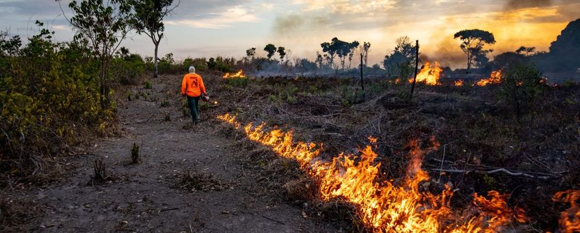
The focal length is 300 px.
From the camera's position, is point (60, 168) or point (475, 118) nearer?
point (60, 168)

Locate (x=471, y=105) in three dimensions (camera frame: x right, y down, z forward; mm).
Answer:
(7148, -444, 11688)

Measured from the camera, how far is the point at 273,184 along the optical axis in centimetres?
495

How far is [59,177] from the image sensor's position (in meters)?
4.76

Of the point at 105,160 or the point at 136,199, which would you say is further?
the point at 105,160

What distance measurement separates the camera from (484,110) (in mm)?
10859

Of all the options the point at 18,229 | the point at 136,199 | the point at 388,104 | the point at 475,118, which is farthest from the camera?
the point at 388,104

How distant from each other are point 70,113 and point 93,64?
2.40m

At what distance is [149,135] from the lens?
8266 millimetres

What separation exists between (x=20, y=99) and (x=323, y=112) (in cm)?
796

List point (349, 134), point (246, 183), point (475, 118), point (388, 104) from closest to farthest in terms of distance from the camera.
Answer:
point (246, 183)
point (349, 134)
point (475, 118)
point (388, 104)

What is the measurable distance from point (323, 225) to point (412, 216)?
1.11 m

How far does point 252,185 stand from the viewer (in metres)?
5.09

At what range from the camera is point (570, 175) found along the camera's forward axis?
11.2 ft

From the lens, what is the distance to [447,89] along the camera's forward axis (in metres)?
17.4

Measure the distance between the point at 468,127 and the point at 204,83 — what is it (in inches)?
569

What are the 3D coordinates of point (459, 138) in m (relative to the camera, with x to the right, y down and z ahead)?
(3.78, 0.49, 6.61)

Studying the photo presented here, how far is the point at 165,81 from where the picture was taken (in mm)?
21547

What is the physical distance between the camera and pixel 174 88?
18.0 m

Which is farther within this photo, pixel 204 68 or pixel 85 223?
pixel 204 68

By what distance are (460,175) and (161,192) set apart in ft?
15.2

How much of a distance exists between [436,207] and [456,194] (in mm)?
584

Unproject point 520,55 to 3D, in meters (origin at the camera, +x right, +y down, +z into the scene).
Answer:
(38.68, -10.14, 49.75)
